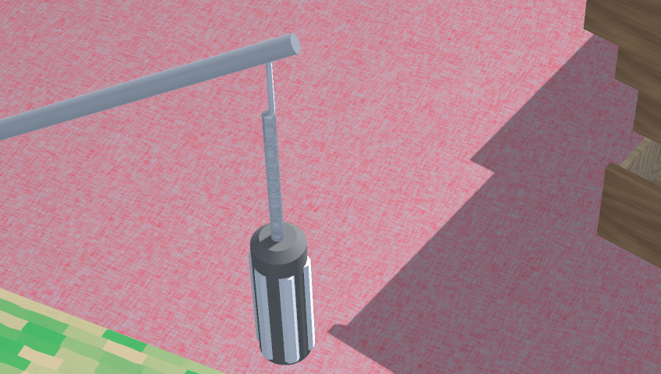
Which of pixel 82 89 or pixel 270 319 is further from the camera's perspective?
pixel 82 89

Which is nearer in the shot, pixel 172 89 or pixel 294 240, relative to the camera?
pixel 172 89

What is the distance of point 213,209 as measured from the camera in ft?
7.56

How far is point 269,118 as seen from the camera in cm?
50.2

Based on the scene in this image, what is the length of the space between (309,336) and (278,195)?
67 millimetres

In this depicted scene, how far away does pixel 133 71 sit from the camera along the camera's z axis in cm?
248.9

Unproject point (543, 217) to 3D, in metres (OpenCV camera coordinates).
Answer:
(0.282, 0.041, 2.278)

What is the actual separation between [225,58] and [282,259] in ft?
0.26

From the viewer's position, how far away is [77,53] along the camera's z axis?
2.52 meters

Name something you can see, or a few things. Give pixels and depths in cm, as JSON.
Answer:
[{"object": "screwdriver", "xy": [281, 272], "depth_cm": 54.3}]

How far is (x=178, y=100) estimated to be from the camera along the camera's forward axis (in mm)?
2445

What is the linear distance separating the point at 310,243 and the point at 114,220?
265 millimetres

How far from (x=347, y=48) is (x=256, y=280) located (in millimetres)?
1973

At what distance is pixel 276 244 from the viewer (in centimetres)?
54.2

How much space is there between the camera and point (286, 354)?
574 millimetres

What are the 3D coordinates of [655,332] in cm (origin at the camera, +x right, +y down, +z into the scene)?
(40.5, 18.1, 214.5)

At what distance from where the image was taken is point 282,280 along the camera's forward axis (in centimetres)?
54.5

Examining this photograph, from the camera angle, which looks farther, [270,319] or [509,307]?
[509,307]
